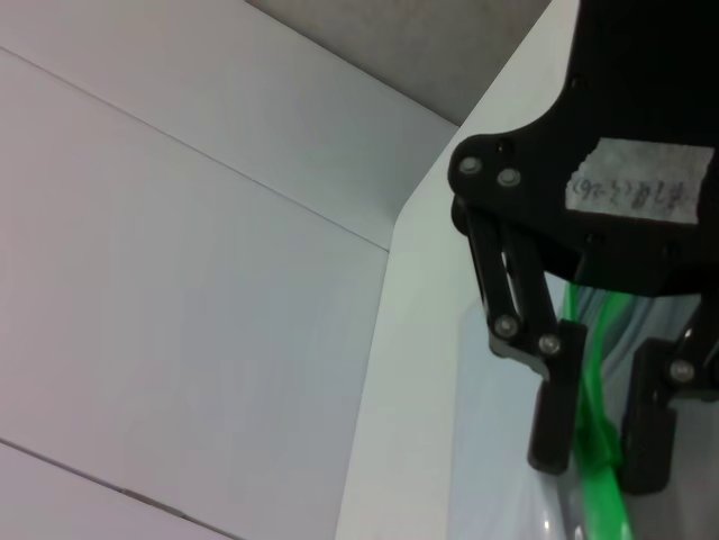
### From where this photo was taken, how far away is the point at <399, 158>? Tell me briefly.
From where the picture was taken, the point at <399, 158> is about 37.2 inches away.

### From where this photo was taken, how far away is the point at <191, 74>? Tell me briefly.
From where the picture was taken, the point at <191, 74> is about 32.8 inches away.

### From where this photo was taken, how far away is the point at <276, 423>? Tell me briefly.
From where the picture was taken, the point at <276, 423> is about 22.4 inches away.

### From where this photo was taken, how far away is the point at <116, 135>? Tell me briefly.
From where the picture was taken, the point at <116, 135> is about 27.7 inches away.

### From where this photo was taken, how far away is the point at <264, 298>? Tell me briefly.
From where the picture was taken, the point at <264, 298> is about 25.8 inches away.

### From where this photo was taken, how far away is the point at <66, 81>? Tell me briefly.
From where the picture was taken, the point at <66, 81> is about 28.5 inches away.

